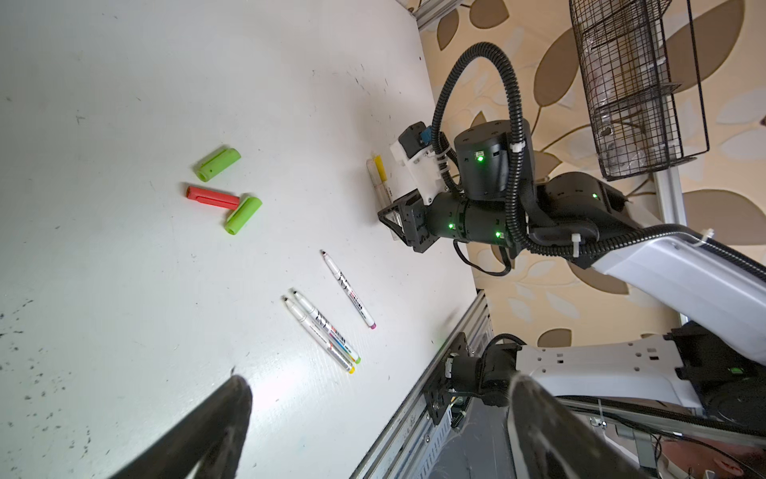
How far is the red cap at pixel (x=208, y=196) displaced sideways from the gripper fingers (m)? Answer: 0.150 left
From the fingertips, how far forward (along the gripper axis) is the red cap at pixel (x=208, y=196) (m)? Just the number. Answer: 0.159
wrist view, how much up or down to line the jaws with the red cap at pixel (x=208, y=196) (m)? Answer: 0.014 up
